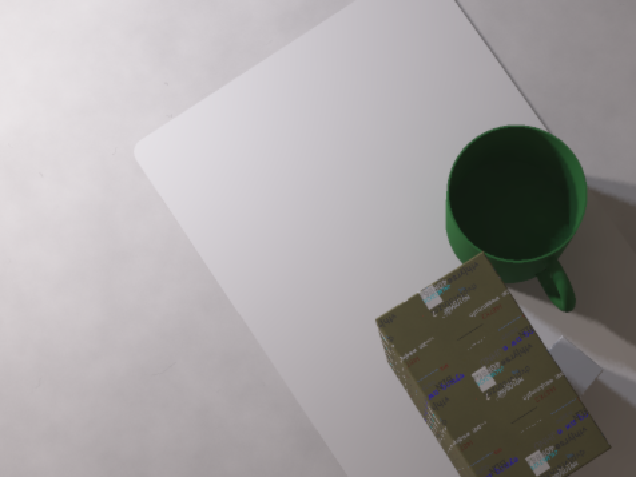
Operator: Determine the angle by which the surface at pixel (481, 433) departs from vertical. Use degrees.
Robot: approximately 90°
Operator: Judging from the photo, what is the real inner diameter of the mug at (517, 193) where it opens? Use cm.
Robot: approximately 9 cm
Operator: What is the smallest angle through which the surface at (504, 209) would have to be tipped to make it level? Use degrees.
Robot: approximately 0°
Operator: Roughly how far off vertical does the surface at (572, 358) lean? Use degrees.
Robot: approximately 90°
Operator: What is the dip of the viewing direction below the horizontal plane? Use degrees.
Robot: approximately 78°
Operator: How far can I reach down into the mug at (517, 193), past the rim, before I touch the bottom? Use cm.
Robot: approximately 9 cm
